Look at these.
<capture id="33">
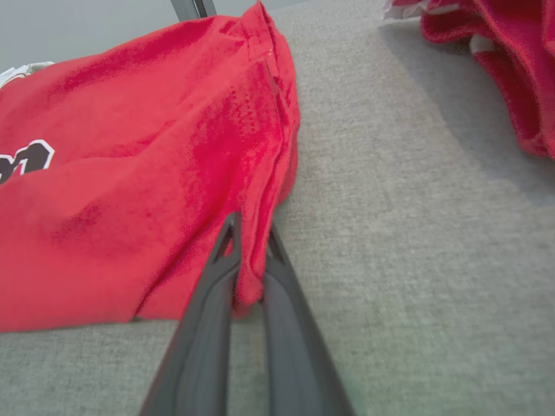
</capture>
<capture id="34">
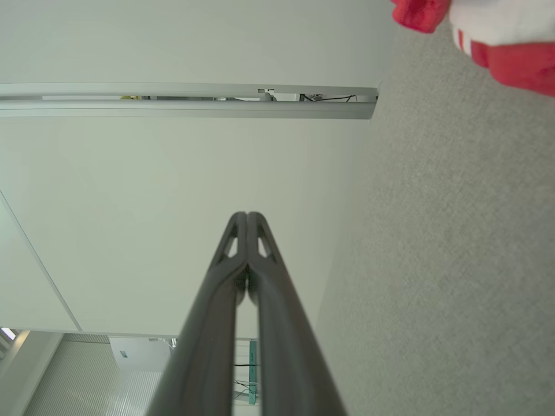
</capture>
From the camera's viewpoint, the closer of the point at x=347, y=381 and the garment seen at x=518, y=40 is the garment seen at x=518, y=40.
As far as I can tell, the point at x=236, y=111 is 660 mm from the camera.
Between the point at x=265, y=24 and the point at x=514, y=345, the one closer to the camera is the point at x=514, y=345.
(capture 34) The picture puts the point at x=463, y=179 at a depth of 191 mm.
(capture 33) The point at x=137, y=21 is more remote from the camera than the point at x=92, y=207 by 384 mm.
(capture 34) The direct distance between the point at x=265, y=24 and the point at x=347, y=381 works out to 643 mm.
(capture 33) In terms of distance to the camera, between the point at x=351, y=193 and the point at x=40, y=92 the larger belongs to the point at x=40, y=92.
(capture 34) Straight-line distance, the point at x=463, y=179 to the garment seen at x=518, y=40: 93 mm.
